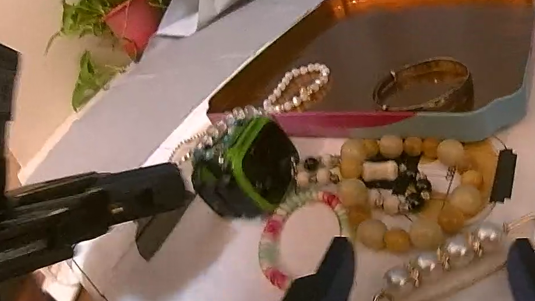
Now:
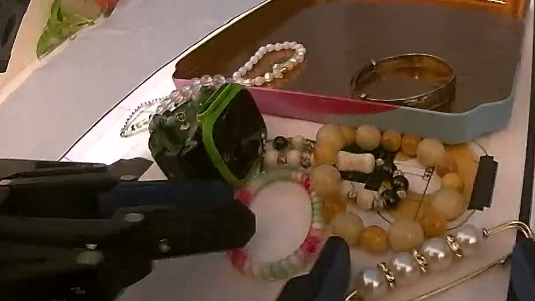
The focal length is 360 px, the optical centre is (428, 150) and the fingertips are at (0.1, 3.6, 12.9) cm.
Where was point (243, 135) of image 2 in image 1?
[279, 158]
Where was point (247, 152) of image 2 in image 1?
[284, 175]
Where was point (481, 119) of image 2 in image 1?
[496, 114]
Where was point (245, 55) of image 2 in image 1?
[273, 82]
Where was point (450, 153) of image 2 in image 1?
[468, 151]
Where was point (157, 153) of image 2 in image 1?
[198, 186]
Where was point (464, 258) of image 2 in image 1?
[485, 253]
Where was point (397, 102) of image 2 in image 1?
[416, 108]
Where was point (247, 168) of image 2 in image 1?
[283, 191]
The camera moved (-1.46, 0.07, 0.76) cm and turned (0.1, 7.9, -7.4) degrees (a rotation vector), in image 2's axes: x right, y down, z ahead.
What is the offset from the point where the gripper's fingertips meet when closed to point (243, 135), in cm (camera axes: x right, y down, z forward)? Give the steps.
Same point in image 1: (279, 158)
Lens distortion: too large to triangulate
Estimated depth ≈ 15.5 cm
Right of the camera ≈ -8.8 cm
Down from the camera ≈ -0.7 cm
From the fingertips = (right, down, depth) - fingertips = (-8.8, -0.7, 15.5) - (0.1, 3.6, 12.9) = (-8.9, -4.3, 2.6) cm
Would closing now pinch that exact spot? no
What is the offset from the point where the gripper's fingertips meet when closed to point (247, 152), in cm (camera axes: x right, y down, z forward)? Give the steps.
Same point in image 1: (284, 175)
Lens distortion: too large to triangulate
Estimated depth ≈ 15.6 cm
Right of the camera ≈ -8.7 cm
Down from the camera ≈ 0.1 cm
From the fingertips = (right, down, depth) - fingertips = (-8.7, 0.1, 15.6) - (0.1, 3.6, 12.9) = (-8.8, -3.5, 2.7) cm
Would closing now pinch that exact spot? no
